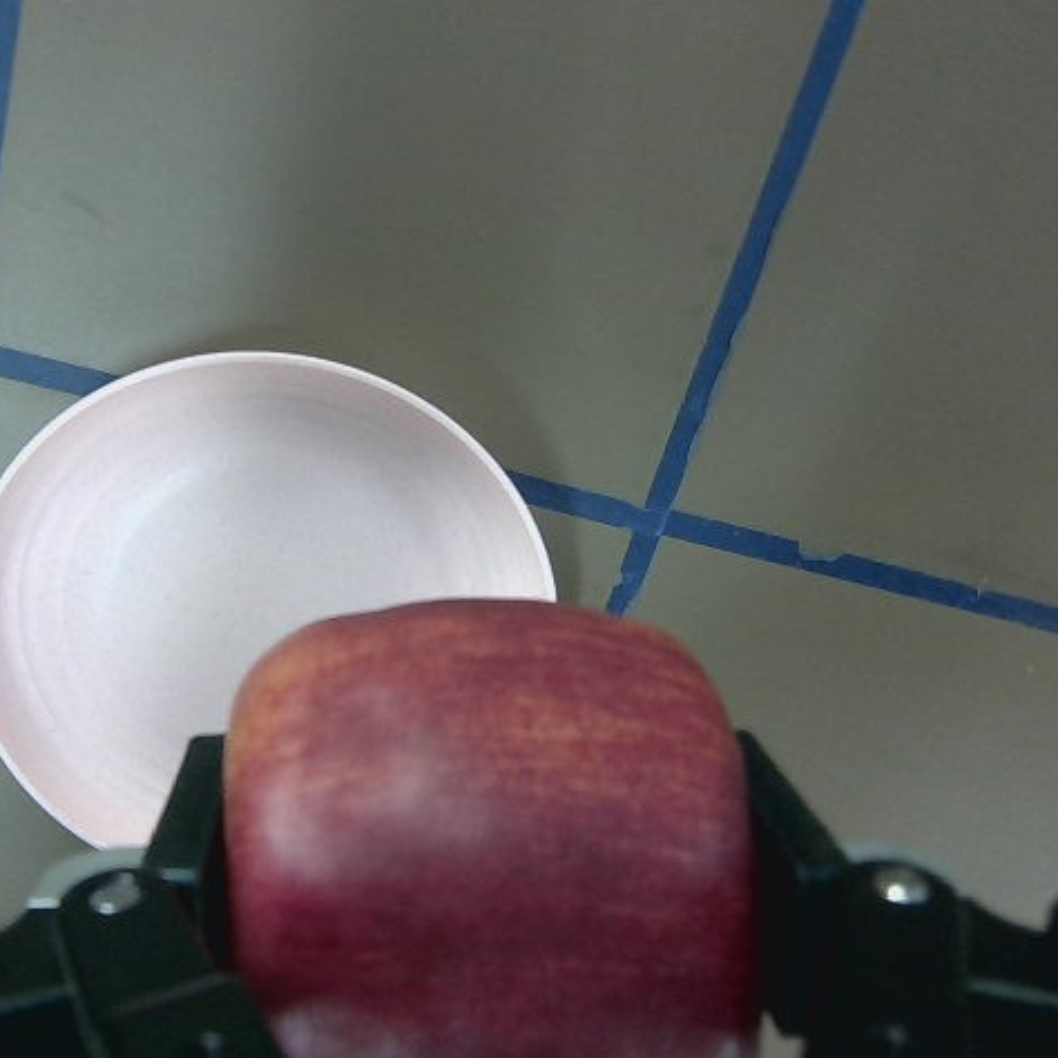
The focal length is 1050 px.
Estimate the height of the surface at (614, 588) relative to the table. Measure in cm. 0.0 centimeters
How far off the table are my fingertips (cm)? 20.5 centimeters
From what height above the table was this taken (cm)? 34.1 centimeters
